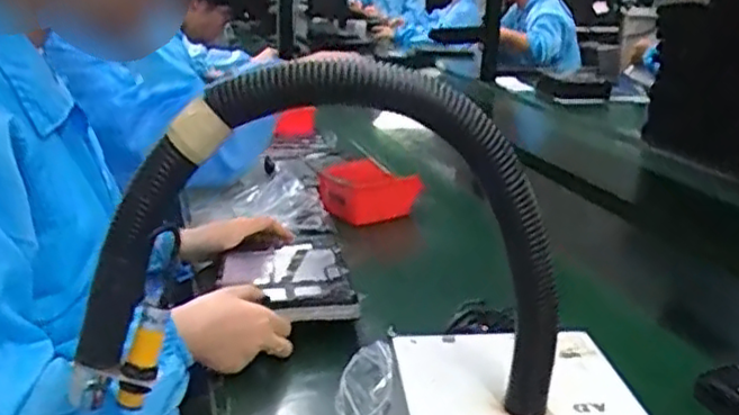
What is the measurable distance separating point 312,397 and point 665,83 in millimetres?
1378

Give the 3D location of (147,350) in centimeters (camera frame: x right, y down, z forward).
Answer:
(-13.6, 8.8, 45.2)

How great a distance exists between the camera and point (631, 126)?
2.41 meters

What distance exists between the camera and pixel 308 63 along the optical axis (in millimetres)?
428

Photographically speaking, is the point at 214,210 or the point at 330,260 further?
the point at 214,210

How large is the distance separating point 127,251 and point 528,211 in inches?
9.59

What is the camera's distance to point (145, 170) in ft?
1.40

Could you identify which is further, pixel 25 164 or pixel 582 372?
pixel 25 164

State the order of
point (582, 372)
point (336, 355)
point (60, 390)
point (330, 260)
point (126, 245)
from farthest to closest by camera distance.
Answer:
point (330, 260), point (336, 355), point (60, 390), point (582, 372), point (126, 245)

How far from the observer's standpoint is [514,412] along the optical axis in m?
0.48

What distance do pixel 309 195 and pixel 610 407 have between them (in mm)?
747

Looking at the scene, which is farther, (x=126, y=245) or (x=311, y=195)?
(x=311, y=195)

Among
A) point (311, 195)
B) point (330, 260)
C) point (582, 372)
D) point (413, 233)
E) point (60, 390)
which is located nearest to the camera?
point (582, 372)

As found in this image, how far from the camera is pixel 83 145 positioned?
0.75 metres

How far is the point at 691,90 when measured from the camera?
67.68 inches

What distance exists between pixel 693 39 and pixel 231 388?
1398 millimetres

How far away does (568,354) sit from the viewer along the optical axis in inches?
22.22

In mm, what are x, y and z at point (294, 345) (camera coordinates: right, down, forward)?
(-78, 143, 761)

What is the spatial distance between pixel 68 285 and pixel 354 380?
283 millimetres

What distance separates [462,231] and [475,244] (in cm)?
4.1

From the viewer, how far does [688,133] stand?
1.76m

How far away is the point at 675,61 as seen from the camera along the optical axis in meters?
1.71

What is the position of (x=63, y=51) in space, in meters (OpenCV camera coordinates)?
(-0.429, -0.219, 1.035)
